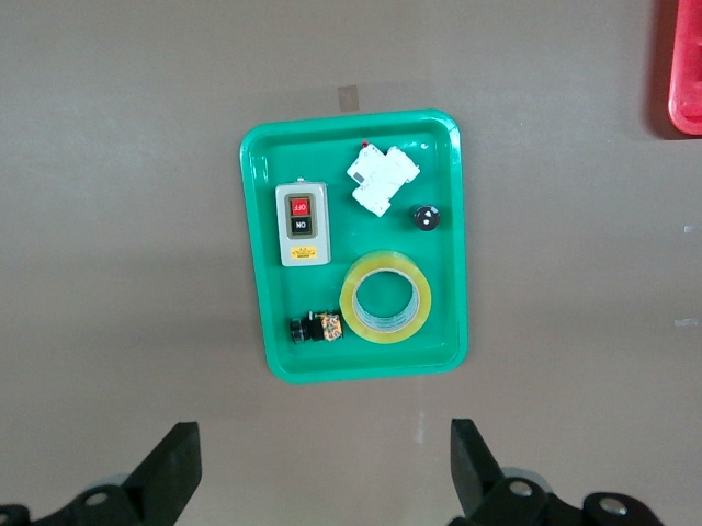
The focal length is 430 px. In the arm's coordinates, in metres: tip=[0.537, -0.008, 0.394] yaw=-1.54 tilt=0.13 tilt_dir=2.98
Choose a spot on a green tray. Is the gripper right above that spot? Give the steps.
Green tray: at (318, 296)
Spot straight below the gripper: (354, 249)
Error right in the picture ≈ -0.048 m
Error up in the picture ≈ -0.063 m
Picture right, in the arm's axes = (cos(yaw), sin(yaw)) = (cos(-1.54), sin(-1.54)) = (0.031, -1.000)
Picture up, in the arm's axes = (-sin(yaw), cos(yaw)) = (1.000, 0.031)
Move = error right × picture right + error up × picture up = -0.048 × (0.031, -1.000) + (-0.063) × (1.000, 0.031) = (-0.064, 0.046) m
New position = tip + move = (0.537, -0.008) + (-0.064, 0.046) = (0.473, 0.038) m
Distance to move = √((-0.064)² + 0.046²) = 0.079 m
Lined up (within 0.02 m)? 0.079 ≥ 0.02, so no
